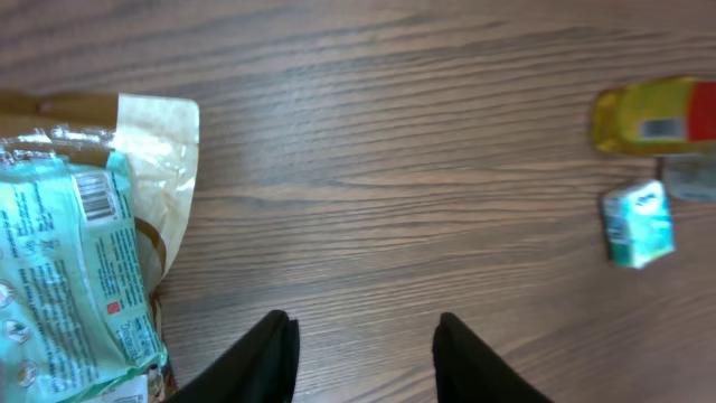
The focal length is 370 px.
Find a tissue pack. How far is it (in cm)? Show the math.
Pixel: (638, 224)
Opposite edges: (629, 184), (645, 265)
Size in pixels = √((645 − 629)² + (265 − 184)²) = 83 px
Actual size ≈ 8.0 cm
Depth = focal length × actual size ÷ size in pixels = 370 × 8.0 ÷ 83 = 35.7 cm
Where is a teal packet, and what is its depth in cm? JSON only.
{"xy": [67, 269], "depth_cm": 17.4}
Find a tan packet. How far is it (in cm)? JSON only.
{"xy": [162, 146], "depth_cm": 21.9}
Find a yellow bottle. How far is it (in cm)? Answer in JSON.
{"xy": [656, 115], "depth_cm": 28.6}
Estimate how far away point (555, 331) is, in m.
0.354
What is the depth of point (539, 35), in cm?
30.8
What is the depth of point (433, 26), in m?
0.276
